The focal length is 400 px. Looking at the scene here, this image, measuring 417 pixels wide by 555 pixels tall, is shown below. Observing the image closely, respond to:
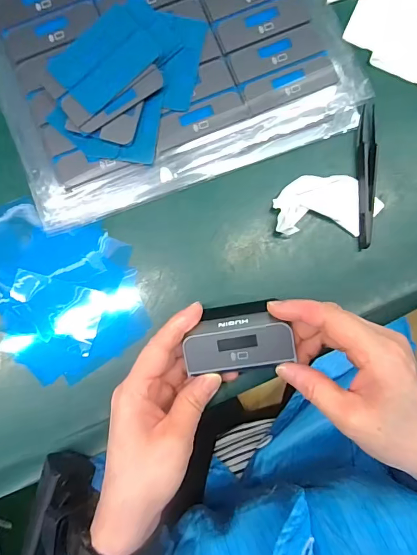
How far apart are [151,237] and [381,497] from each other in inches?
9.30

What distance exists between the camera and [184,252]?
31.4 centimetres

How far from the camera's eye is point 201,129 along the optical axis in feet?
0.990

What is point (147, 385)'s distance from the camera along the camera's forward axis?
253mm

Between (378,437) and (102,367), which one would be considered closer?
(378,437)

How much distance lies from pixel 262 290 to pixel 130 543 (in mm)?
189

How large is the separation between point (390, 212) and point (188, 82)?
0.613 feet

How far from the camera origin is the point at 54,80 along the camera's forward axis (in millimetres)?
287

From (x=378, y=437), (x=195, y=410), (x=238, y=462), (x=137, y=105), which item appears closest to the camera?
(x=378, y=437)

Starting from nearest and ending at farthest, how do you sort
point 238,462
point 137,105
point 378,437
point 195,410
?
point 378,437, point 195,410, point 137,105, point 238,462

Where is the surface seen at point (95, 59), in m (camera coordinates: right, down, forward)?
(-0.082, -0.158, 0.289)

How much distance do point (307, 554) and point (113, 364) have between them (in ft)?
0.587

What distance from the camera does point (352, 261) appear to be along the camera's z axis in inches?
12.41

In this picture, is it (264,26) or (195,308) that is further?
(264,26)

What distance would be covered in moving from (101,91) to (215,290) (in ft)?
0.552

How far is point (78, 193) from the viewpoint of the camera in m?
0.303

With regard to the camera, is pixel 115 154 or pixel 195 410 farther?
pixel 115 154

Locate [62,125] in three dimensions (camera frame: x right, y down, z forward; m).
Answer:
(-0.107, -0.112, 0.293)

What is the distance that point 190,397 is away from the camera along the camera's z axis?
0.264m

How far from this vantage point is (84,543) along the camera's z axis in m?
0.246

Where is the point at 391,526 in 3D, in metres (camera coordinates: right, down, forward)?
(0.103, 0.140, 0.224)

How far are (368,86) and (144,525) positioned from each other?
0.350 metres

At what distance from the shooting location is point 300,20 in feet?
1.015
